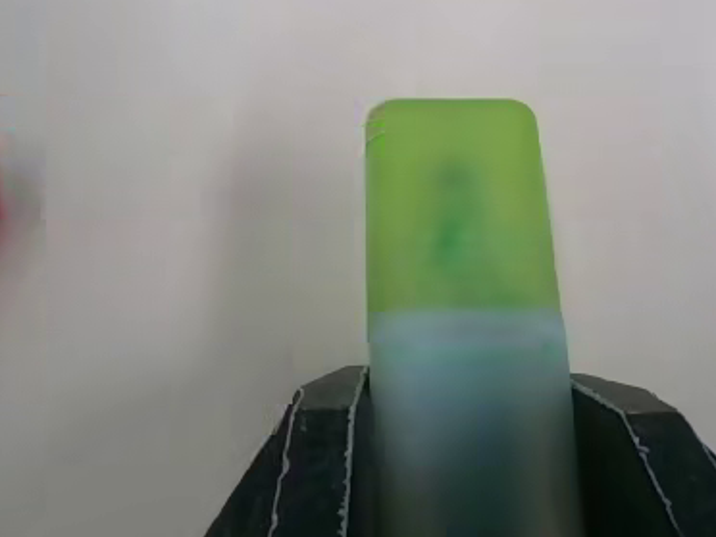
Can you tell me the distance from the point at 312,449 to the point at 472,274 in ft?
0.095

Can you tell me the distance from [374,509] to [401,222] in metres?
0.034

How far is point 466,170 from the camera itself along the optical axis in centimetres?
9.4

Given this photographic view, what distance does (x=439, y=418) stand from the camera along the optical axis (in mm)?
81

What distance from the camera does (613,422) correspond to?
0.075m

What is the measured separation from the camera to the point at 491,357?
0.083 m

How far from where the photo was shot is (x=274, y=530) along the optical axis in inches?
2.47

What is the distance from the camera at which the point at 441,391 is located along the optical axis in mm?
82

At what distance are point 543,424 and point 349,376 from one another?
2.3 cm

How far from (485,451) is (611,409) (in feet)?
0.045

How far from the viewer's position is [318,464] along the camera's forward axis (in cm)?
7.0

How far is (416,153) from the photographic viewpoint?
9.6 centimetres

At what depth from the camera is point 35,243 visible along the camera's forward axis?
11.9 cm

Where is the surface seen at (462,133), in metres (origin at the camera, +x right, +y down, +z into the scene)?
(0.013, -0.017, 0.097)

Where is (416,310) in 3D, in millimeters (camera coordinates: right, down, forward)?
(7, 5, 86)

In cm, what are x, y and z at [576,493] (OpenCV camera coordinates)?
(2.3, 2.4, 7.9)

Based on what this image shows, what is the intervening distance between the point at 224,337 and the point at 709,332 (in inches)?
3.12

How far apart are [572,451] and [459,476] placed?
0.044 feet
